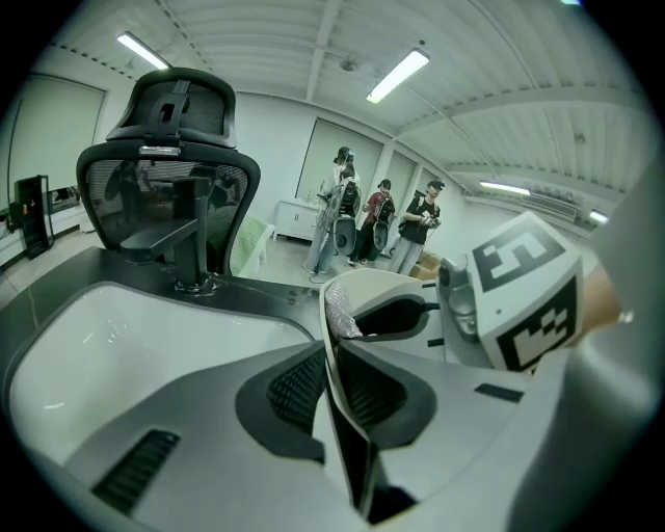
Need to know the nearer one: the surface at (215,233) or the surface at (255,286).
The surface at (255,286).
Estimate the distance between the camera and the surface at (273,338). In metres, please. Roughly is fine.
0.21 metres.
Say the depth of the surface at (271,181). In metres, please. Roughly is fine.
2.78 metres.
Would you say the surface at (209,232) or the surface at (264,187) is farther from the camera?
The surface at (264,187).
